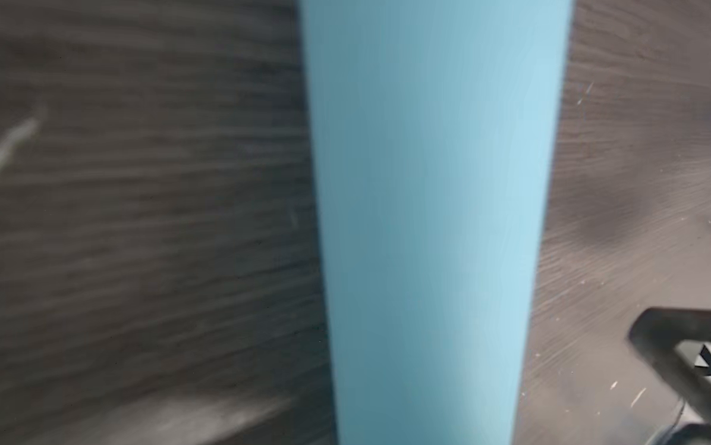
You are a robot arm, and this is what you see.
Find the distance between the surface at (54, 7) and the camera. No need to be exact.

5 cm.

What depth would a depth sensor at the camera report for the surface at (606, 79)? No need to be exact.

12 cm.

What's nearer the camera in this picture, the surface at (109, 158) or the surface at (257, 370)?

The surface at (109, 158).

